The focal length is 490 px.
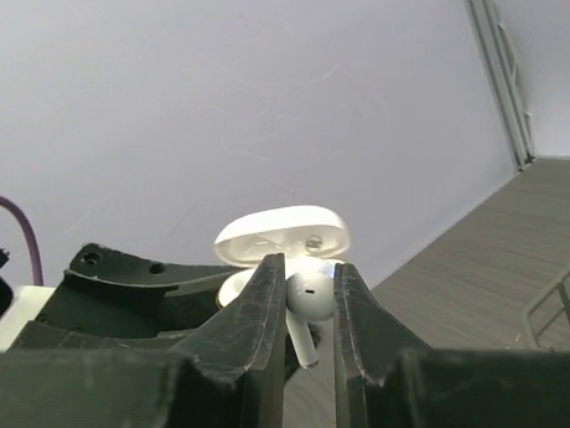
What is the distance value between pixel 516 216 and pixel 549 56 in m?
0.273

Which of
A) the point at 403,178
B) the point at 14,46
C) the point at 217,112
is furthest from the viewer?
the point at 403,178

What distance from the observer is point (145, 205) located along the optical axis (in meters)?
0.632

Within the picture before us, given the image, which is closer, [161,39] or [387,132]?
[161,39]

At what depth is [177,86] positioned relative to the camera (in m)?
0.624

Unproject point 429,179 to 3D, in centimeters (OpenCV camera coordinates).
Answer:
(24.4, -5.9, 80.6)

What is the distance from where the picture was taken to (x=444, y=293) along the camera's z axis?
2.022 ft

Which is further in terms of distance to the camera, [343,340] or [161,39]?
[161,39]

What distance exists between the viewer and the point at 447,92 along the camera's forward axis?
0.792 m

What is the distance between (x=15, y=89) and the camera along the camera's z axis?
556 millimetres

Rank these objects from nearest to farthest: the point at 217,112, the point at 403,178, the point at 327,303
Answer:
1. the point at 327,303
2. the point at 217,112
3. the point at 403,178

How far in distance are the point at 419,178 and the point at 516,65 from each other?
26.4 centimetres

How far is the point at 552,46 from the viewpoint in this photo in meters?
0.728

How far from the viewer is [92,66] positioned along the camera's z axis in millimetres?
582

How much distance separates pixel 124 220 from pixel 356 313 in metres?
0.569

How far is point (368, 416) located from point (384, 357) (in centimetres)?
3.0

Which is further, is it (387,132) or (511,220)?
(387,132)

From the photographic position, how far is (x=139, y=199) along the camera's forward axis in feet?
2.060

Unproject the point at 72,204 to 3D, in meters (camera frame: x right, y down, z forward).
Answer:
(-0.254, -0.012, 0.598)

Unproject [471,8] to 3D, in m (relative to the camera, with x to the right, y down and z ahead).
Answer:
(0.306, -0.338, 0.777)

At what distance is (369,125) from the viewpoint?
0.744 metres

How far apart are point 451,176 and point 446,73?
17.3 cm

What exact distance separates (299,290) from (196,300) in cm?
7.7
